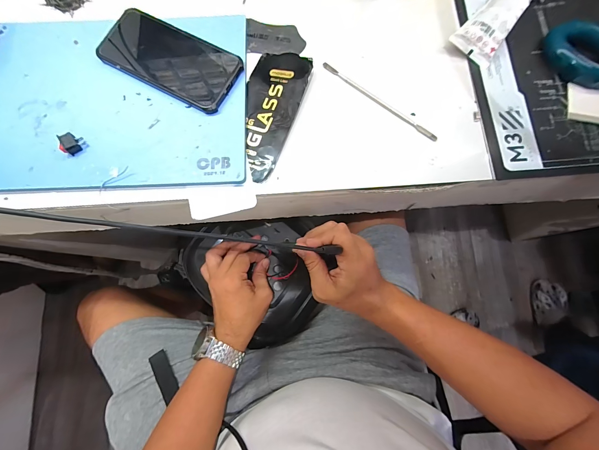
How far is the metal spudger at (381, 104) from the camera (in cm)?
32.6
